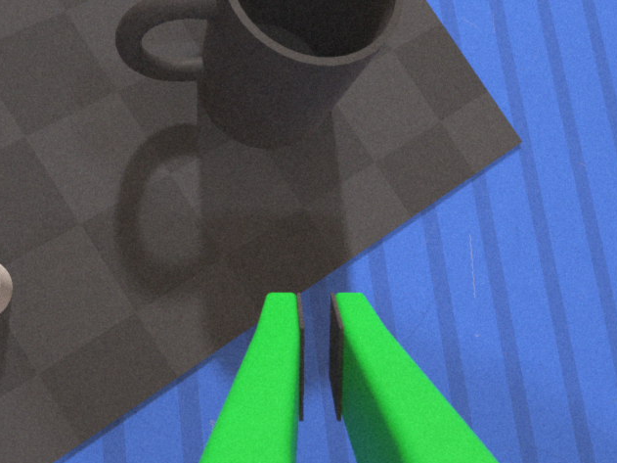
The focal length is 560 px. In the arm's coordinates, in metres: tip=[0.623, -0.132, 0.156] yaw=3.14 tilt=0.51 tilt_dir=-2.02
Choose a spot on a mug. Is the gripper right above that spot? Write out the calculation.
Mug: at (257, 69)
Spot straight below the gripper: (243, 340)
Offset right in the image ≈ -0.008 m, after correcting for the viewing angle (in raw pixels, the point is right of the landing spot)
Offset up in the image ≈ 0.096 m
Image right, in the arm's axes = (cos(yaw), sin(yaw)) = (cos(3.14), sin(3.14)) = (-1.000, 0.002)
Image up, in the arm's axes = (-sin(yaw), cos(yaw)) = (-0.002, -1.000)
Move = offset right · image right + offset up · image up = -0.008 · (-1.000, 0.002) + 0.096 · (-0.002, -1.000) = (0.008, -0.096) m
Goal = tip + move = (0.623, -0.132) + (0.008, -0.096) = (0.631, -0.228) m
Length of the move = √(0.008² + (-0.096)²) = 0.096 m
Lined up (within 0.02 m)? 0.096 ≥ 0.02, so no
